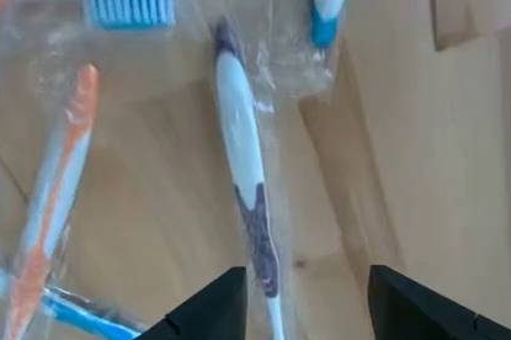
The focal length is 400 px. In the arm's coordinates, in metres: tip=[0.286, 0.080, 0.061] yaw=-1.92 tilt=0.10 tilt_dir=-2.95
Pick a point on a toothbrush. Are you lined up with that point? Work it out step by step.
Toothbrush: at (68, 143)
Where the gripper would land: (294, 189)
Offset right in the image: about -0.086 m
Offset up in the image: about 0.024 m
Image right, in the arm's axes = (cos(yaw), sin(yaw)) = (cos(-1.92), sin(-1.92)) = (-0.342, -0.940)
Image up, in the arm's axes = (-sin(yaw), cos(yaw)) = (0.940, -0.342)
Move = offset right * image right + offset up * image up = -0.086 * (-0.342, -0.940) + 0.024 * (0.940, -0.342) = (0.052, 0.073) m
Target = tip + move = (0.286, 0.080) + (0.052, 0.073) = (0.338, 0.153) m
Length of the move = sqrt(0.052^2 + 0.073^2) = 0.090 m
Lined up (within 0.02 m)? 0.090 >= 0.02, so no
